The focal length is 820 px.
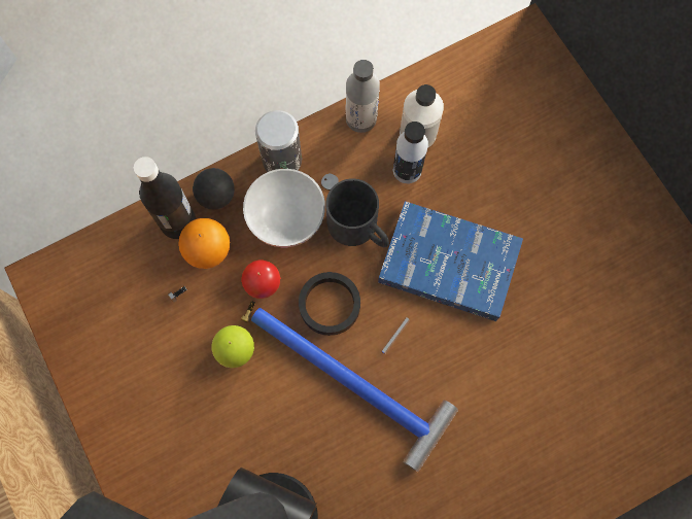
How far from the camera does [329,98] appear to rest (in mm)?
2210

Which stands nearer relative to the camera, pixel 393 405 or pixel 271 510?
pixel 271 510

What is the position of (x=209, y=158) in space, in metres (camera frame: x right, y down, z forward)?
(-0.363, -0.270, 2.161)

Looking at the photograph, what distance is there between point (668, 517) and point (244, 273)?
67.2 cm

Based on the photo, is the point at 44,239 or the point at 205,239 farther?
the point at 44,239

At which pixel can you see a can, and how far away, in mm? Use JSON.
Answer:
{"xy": [278, 141], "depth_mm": 1232}

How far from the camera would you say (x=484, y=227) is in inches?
50.77

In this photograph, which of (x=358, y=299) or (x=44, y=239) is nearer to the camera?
(x=358, y=299)

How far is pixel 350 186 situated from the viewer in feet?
4.18

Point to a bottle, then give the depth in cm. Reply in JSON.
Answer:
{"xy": [423, 111], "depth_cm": 125.2}

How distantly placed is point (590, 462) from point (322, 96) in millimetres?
1308

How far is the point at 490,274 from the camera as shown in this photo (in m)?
1.27

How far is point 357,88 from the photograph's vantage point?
4.071ft

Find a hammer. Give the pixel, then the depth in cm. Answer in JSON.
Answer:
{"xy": [366, 390], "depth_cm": 122.5}

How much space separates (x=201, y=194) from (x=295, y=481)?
0.46m

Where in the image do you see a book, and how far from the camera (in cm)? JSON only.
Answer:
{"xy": [451, 261], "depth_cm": 127.4}

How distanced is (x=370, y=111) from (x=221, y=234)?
306mm

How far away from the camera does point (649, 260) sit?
1.31m

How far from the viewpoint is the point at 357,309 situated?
126.1 centimetres

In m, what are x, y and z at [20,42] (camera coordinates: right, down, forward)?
(-0.913, -0.607, 2.258)

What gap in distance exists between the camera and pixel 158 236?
1.32 meters
